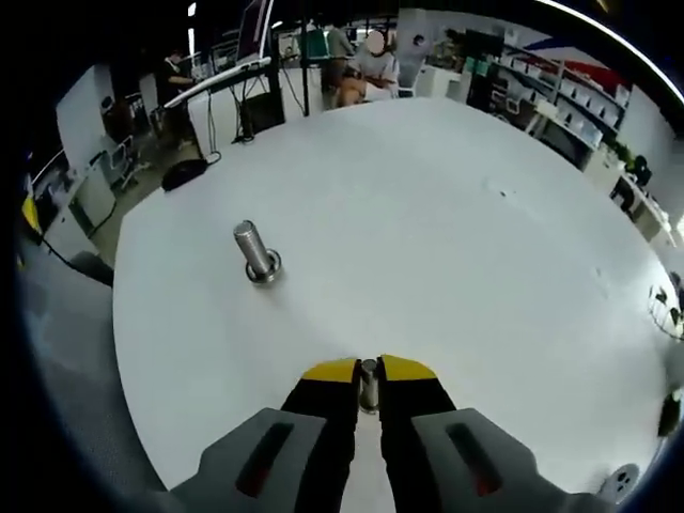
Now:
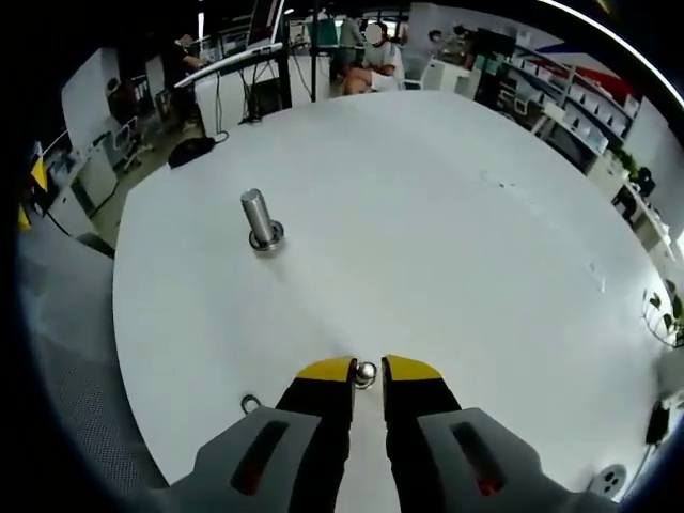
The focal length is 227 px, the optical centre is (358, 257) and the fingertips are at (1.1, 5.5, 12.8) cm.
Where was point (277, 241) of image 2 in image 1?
[275, 271]
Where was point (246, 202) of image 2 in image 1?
[239, 236]
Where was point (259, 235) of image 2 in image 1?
[255, 267]
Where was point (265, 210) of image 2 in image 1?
[259, 241]
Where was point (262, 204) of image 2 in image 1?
[256, 236]
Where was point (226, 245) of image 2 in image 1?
[222, 274]
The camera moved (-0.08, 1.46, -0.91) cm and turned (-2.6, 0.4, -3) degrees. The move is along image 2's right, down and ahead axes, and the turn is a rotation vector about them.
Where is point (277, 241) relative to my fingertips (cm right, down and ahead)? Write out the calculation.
Match in image 1: (275, 271)
Lens distortion: too large to triangulate
Depth by eye ≈ 19.7 cm
Right of the camera ≈ -7.4 cm
Down from the camera ≈ -1.5 cm
From the fingertips = (right, down, depth) − fingertips = (-7.4, -1.5, 19.7) − (1.1, 5.5, 12.8) = (-8.5, -7.0, 6.9) cm
Is that point where the fingertips would close? no
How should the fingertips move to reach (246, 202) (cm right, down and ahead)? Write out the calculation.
Match in image 1: (239, 236)
Lens distortion: too large to triangulate
Depth by eye ≈ 15.9 cm
Right of the camera ≈ -8.8 cm
Down from the camera ≈ -4.3 cm
From the fingertips = (right, down, depth) − fingertips = (-8.8, -4.3, 15.9) − (1.1, 5.5, 12.8) = (-9.9, -9.8, 3.1) cm
Is that point where the fingertips would close? no
